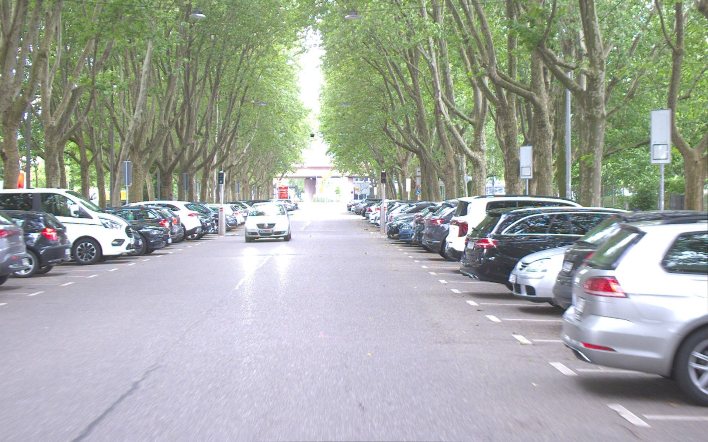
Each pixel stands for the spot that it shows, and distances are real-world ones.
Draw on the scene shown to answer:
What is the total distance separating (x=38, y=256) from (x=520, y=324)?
10.5m

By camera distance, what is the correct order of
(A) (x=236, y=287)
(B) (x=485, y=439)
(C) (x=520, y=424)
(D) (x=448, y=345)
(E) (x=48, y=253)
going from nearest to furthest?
1. (B) (x=485, y=439)
2. (C) (x=520, y=424)
3. (D) (x=448, y=345)
4. (A) (x=236, y=287)
5. (E) (x=48, y=253)

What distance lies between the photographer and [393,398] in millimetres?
9724

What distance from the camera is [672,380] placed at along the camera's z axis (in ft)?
31.1

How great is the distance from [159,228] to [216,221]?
49.3 feet

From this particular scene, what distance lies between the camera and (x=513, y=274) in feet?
64.3

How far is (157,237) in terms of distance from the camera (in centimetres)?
3683

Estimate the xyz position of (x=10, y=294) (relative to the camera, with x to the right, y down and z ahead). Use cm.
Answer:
(-566, 128, 2097)

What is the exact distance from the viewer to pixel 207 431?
27.3ft

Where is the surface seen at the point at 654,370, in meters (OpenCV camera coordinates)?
(2.26, 1.15, 9.44)

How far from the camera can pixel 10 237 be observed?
2204cm

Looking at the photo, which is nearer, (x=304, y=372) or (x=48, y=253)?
(x=304, y=372)

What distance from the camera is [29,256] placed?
22.3 meters

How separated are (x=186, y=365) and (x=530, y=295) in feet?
24.2

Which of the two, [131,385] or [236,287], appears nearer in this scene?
[131,385]

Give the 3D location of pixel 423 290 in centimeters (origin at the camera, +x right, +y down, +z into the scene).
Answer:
(123, 125, 2163)

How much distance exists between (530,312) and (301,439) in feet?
33.6

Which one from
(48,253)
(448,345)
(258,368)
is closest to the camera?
(258,368)

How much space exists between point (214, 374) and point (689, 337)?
13.3ft

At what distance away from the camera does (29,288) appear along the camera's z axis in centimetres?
2267

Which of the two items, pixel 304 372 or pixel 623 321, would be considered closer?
pixel 623 321

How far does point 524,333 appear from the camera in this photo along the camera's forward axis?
14855 millimetres

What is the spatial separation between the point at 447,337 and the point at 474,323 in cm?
149
